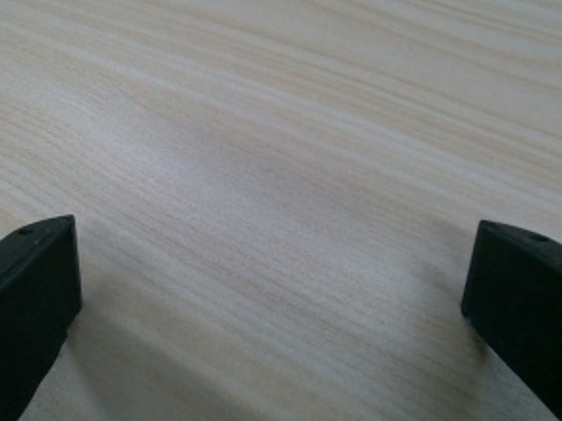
Input: Which would the camera see as farther away: the spot at (369,78) or the spot at (14,396)? Use a full sentence.
Output: Between the spot at (369,78) and the spot at (14,396), the greater distance from the camera belongs to the spot at (369,78).
Input: Checking: how far is the spot at (267,271) from the spot at (300,408) in inches? Use a full sentence.
Output: In the real scene, the spot at (267,271) and the spot at (300,408) are separated by 1.2 inches, point to point.
Input: Checking: how far is the spot at (323,174) from my camera right now in inches? Use a full sentence.
Output: The camera sees the spot at (323,174) at a depth of 4.7 inches.
Input: Estimate the camera's range to the spot at (300,408). (Unit: inches) Use a full sentence.
Output: Along the camera's viewing axis, the spot at (300,408) is 3.6 inches out.
Input: What's the depth to the spot at (194,257) in inches? Use a full sentence.
Output: From where the picture was taken, the spot at (194,257) is about 4.1 inches away.
Input: What's the camera depth reading for the spot at (267,271) in inches? Use a full sentence.
Output: The estimated depth of the spot at (267,271) from the camera is 4.1 inches.
Input: Depth estimate for the spot at (205,248), please. (Unit: inches) Use a full sentence.
Output: Seen from the camera, the spot at (205,248) lies at a depth of 4.1 inches.
